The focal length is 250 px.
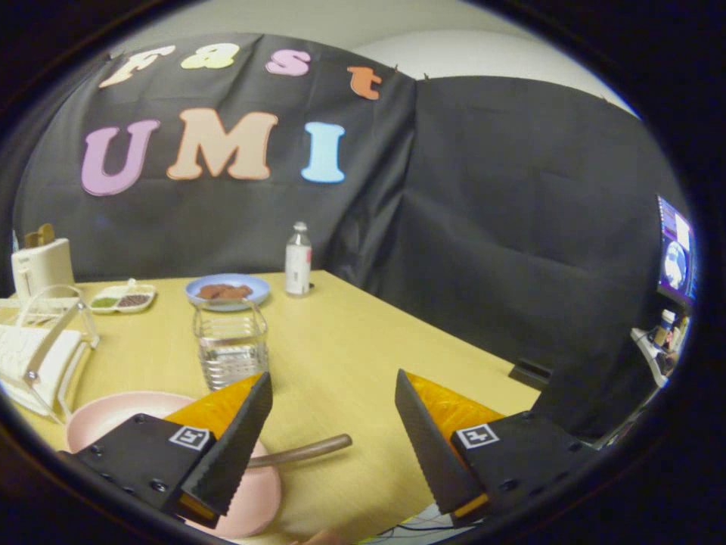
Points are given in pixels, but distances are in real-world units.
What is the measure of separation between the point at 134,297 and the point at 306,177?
0.74 meters

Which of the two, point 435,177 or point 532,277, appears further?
point 435,177

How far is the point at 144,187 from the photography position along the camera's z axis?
1.646ft

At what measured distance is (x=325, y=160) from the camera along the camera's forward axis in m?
0.88

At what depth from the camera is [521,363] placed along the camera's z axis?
1.018ft

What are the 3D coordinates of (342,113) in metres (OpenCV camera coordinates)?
(-0.067, -0.790, 0.852)

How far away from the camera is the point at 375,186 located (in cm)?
105.9

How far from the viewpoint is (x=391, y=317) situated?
0.55 metres

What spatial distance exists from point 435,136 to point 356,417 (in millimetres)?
1236

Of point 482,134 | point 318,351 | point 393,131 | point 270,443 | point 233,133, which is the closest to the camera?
point 270,443

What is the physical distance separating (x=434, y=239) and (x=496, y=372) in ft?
2.56

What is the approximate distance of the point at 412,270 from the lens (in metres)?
1.10

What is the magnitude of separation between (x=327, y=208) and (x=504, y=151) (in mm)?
784

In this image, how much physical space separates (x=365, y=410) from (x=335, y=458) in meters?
0.08

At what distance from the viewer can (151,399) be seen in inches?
5.91

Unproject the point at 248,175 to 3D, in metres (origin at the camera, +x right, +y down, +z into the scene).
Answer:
(-0.384, -0.391, 0.725)

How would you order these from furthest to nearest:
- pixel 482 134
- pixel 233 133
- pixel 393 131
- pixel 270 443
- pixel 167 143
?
1. pixel 393 131
2. pixel 482 134
3. pixel 233 133
4. pixel 167 143
5. pixel 270 443

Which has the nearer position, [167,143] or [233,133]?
[167,143]

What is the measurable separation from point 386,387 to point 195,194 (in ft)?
2.67

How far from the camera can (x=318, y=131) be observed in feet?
2.71

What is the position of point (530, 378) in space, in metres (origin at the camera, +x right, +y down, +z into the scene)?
(0.260, 0.177, 0.276)

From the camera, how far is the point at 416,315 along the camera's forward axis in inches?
42.68

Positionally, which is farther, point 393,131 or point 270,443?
point 393,131
